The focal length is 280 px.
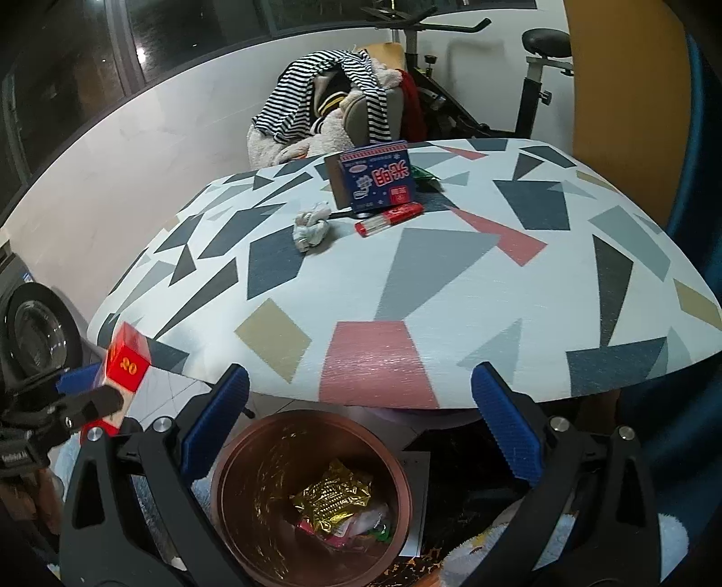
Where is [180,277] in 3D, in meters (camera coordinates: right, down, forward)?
(-0.274, -0.018, 0.358)

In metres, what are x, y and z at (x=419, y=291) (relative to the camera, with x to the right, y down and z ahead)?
(0.050, 0.001, 0.235)

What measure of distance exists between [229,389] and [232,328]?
17.9 cm

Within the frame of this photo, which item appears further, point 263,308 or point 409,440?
point 409,440

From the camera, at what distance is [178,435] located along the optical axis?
61 millimetres

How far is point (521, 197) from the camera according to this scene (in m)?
0.312

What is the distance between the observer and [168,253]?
438 millimetres

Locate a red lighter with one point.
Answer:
(388, 218)

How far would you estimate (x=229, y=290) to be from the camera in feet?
0.985

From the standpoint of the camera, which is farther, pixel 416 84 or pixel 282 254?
pixel 416 84

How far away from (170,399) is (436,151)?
1.118 meters

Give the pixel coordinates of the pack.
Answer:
[127,361]

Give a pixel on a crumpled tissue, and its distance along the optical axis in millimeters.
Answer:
(312, 227), 302 millimeters

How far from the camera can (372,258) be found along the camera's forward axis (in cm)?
28.1

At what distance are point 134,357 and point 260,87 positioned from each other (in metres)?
1.304

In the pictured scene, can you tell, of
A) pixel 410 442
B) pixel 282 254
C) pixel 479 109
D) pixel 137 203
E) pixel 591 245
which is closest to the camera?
pixel 591 245

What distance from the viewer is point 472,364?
6.91 inches

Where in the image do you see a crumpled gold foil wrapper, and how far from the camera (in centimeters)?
[332, 497], 38.2 centimeters

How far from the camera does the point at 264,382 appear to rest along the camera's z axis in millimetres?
208

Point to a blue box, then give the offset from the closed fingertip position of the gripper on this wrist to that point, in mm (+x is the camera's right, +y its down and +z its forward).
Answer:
(377,180), offset (19, -172, 197)

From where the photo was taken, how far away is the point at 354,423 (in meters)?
0.311

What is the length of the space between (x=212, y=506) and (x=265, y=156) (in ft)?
3.536
